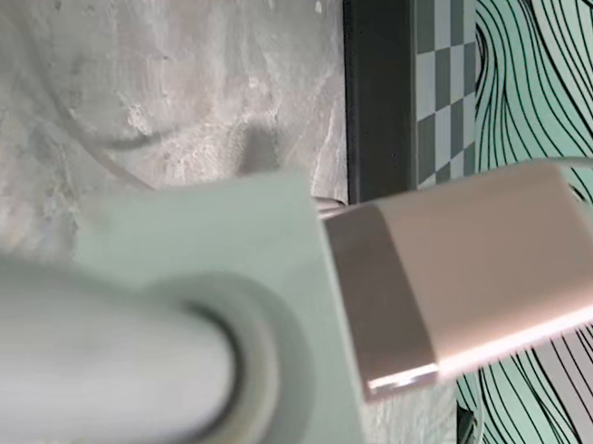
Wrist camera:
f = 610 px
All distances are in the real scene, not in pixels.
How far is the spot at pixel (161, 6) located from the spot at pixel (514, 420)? 0.695 metres
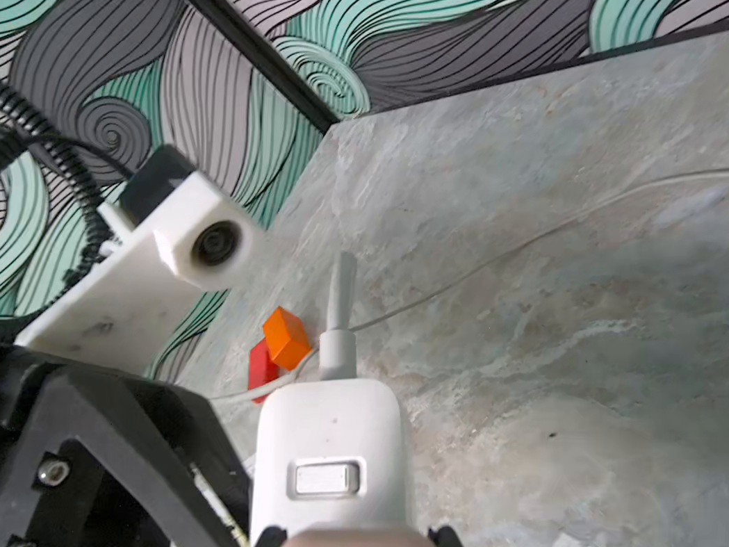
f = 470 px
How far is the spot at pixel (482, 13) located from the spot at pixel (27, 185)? 0.563 metres
